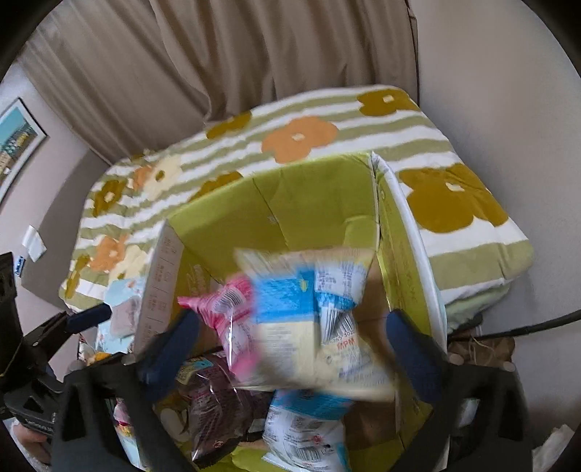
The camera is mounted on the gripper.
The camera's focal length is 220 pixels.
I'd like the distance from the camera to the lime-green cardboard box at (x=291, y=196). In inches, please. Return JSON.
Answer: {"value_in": 9.4}
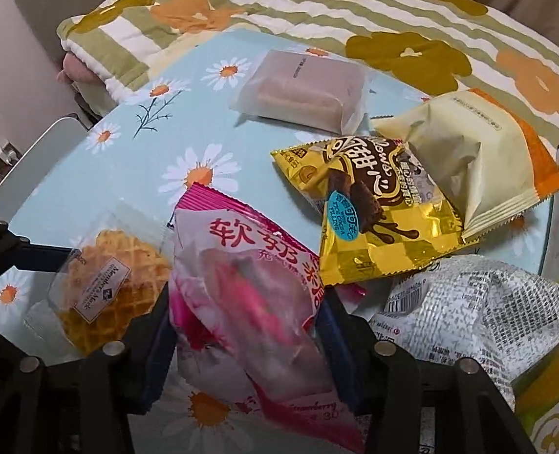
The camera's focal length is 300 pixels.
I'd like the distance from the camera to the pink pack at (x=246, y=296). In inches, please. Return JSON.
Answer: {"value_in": 3.6}
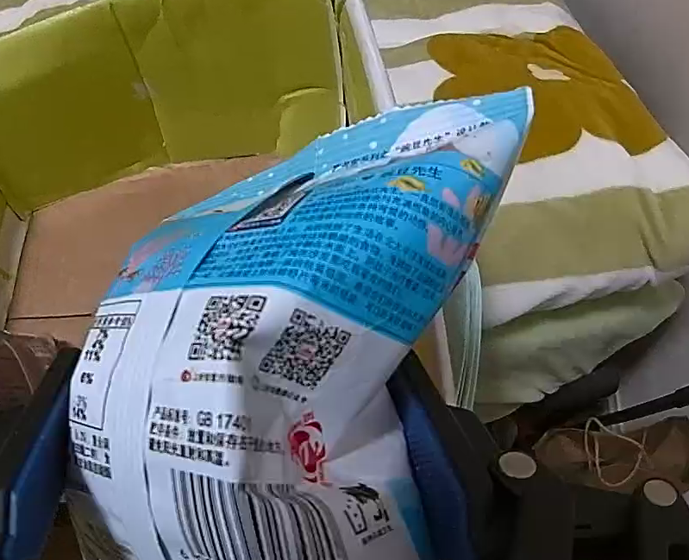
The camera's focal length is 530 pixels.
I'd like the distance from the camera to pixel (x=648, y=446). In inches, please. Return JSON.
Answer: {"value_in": 24.0}
